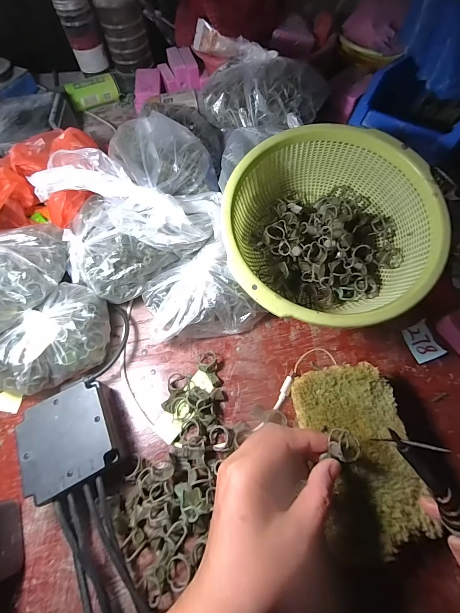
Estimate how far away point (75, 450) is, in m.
0.26
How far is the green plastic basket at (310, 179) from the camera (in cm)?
29.5
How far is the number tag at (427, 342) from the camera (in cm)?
34.5
